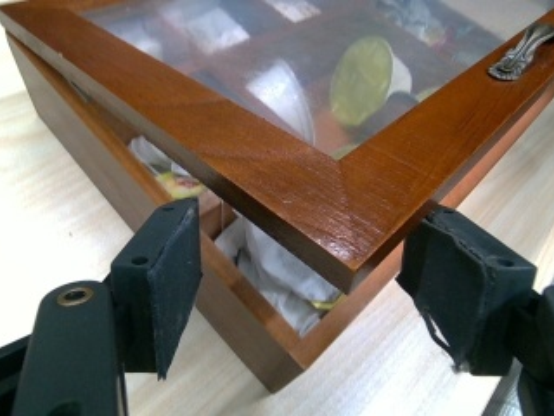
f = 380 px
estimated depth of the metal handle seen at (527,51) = 13 cm
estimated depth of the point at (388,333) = 18 cm
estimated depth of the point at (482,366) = 7 cm
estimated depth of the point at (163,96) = 11 cm
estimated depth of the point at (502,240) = 22 cm
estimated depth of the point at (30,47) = 17 cm
